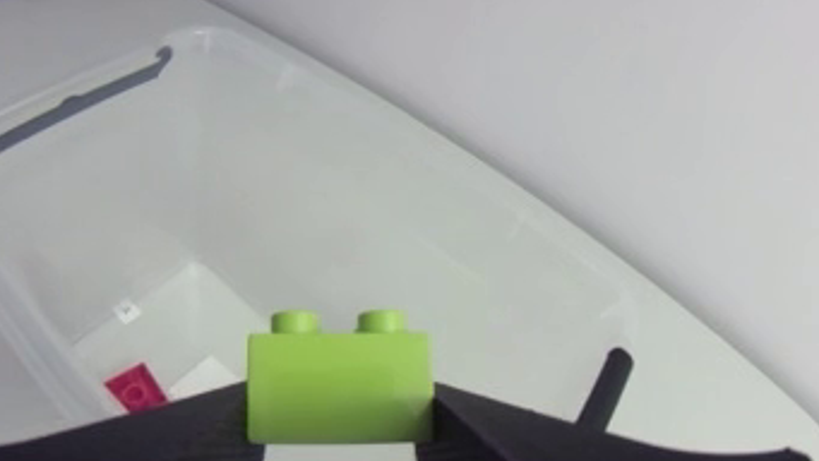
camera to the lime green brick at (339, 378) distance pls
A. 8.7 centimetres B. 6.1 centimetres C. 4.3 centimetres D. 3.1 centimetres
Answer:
A. 8.7 centimetres
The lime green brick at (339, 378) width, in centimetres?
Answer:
1.8 centimetres.
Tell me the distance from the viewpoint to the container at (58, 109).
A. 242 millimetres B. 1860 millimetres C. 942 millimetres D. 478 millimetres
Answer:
A. 242 millimetres
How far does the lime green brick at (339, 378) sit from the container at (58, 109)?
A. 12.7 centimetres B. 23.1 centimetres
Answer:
B. 23.1 centimetres
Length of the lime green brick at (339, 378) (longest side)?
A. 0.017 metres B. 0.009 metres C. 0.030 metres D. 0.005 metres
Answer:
C. 0.030 metres
